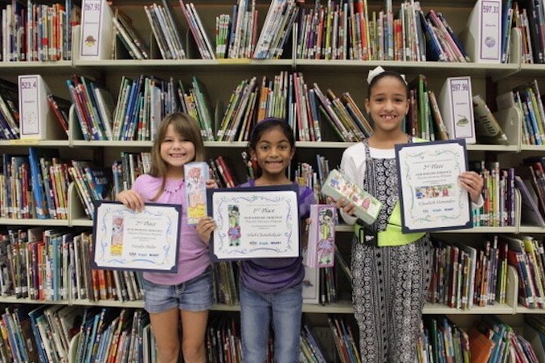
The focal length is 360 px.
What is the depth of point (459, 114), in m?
1.846
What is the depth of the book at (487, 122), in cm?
190.9
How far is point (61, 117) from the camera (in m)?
1.968
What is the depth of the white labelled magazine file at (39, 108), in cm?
190.4
